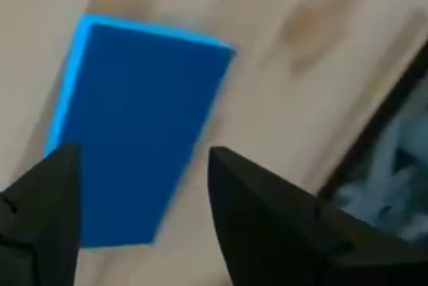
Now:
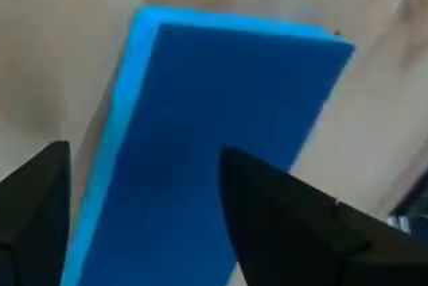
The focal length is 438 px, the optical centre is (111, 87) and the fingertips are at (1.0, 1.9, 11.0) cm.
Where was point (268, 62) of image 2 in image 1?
[170, 55]
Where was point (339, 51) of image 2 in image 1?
[222, 54]
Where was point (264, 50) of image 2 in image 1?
[166, 46]
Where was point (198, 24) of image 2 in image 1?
[117, 26]
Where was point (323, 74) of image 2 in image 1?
[211, 71]
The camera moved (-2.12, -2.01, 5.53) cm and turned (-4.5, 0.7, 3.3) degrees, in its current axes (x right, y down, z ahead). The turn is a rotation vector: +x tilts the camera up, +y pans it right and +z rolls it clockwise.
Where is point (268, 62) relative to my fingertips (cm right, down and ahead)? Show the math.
Match in image 1: (170, 55)
Lens distortion: small
Without the rotation = (170, 55) rotated by (4.5, -0.7, -3.3) degrees = (162, 17)
Disparity in x = 162 − 268 = -106 px
Pixels from centre = 162 − 111 = 51 px
Depth = (focal length × move right − pixels from centre × move ahead) ÷ disparity = (438 × (-2.12) − 51 × 5.53) ÷ (-106) = (-928.56 − 282.03) ÷ (-106) = -1210.59 ÷ (-106) = 11.4 cm
Right of the camera = (x − centre x) × depth ÷ focal length = (268 − 111) × 11.4 ÷ 438 = 4.1 cm
Down from the camera = (y − centre y) × depth ÷ focal length = (62 − 87) × 11.4 ÷ 438 = -0.7 cm
Offset = (right, down, depth) − fingertips = (4.1, -0.7, 11.4) − (1.0, 1.9, 11.0) = (3.1, -2.6, 0.4) cm
Between the fingers? no
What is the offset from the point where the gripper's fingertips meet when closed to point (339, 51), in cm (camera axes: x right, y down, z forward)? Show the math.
Match in image 1: (222, 54)
Lens distortion: small
Without the rotation = (222, 54) rotated by (4.5, -0.7, -3.3) degrees = (214, 13)
Disparity in x = 214 − 339 = -125 px
Pixels from centre = 214 − 111 = 103 px
Depth = (focal length × move right − pixels from centre × move ahead) ÷ disparity = (438 × (-2.12) − 103 × 5.53) ÷ (-125) = (-928.56 − 569.59) ÷ (-125) = -1498.15 ÷ (-125) = 12.0 cm
Right of the camera = (x − centre x) × depth ÷ focal length = (339 − 111) × 12.0 ÷ 438 = 6.2 cm
Down from the camera = (y − centre y) × depth ÷ focal length = (51 − 87) × 12.0 ÷ 438 = -1.0 cm
Offset = (right, down, depth) − fingertips = (6.2, -1.0, 12.0) − (1.0, 1.9, 11.0) = (5.2, -2.9, 1.0) cm
Between the fingers? no
